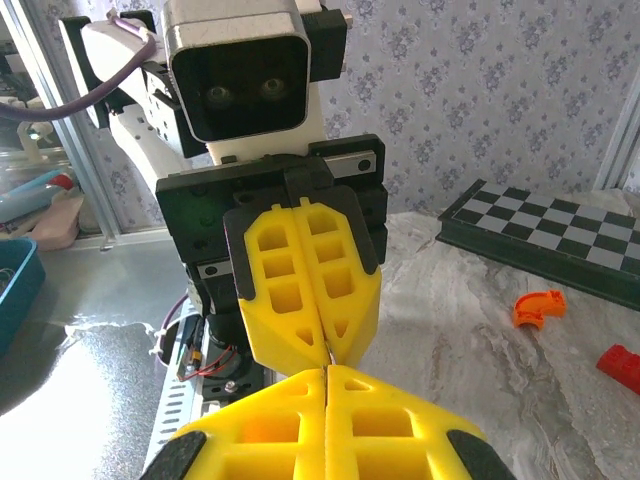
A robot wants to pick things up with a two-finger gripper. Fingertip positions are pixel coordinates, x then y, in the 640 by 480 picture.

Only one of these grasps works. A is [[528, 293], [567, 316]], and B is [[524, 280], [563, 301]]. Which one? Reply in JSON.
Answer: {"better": "A", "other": "slips"}

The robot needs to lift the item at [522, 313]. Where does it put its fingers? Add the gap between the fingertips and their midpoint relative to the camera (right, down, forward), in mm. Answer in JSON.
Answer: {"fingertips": [[513, 297], [552, 322]], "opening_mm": 57, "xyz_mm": [282, 93, 519]}

